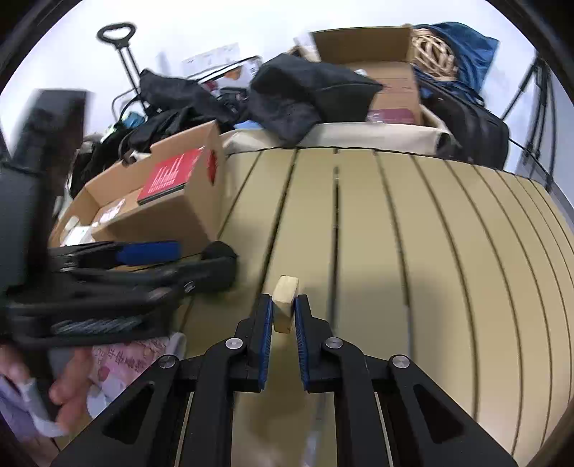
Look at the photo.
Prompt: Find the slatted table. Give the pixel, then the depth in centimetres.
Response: (412, 252), 17 centimetres

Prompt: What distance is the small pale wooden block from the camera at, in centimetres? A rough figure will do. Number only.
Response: 11

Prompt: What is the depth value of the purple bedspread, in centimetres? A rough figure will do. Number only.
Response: Can't see any purple bedspread.

